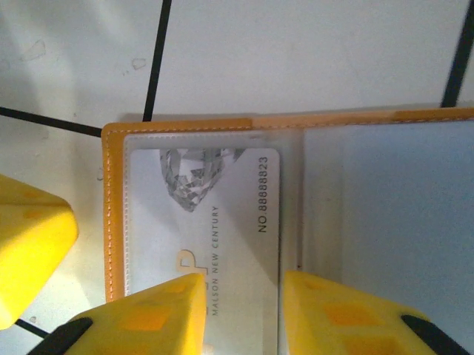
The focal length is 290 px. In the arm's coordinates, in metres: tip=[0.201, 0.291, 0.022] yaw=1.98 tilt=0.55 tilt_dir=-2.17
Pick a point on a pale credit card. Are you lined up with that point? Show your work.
Pale credit card: pixel (201, 211)
Where the gripper would land: (247, 283)
Error right in the picture ~ -0.016 m
Error up in the picture ~ 0.024 m
Picture right, in the arm's axes = (cos(yaw), sin(yaw)) = (cos(1.98), sin(1.98)) = (-0.398, 0.917)
Picture up, in the arm's axes = (-sin(yaw), cos(yaw)) = (-0.917, -0.398)
Move = error right * picture right + error up * picture up = -0.016 * (-0.398, 0.917) + 0.024 * (-0.917, -0.398) = (-0.016, -0.024) m
Target = tip + move = (0.201, 0.291) + (-0.016, -0.024) = (0.185, 0.267) m
Length of the move = sqrt((-0.016)**2 + (-0.024)**2) = 0.029 m
Lined up (within 0.02 m)? 0.029 >= 0.02, so no
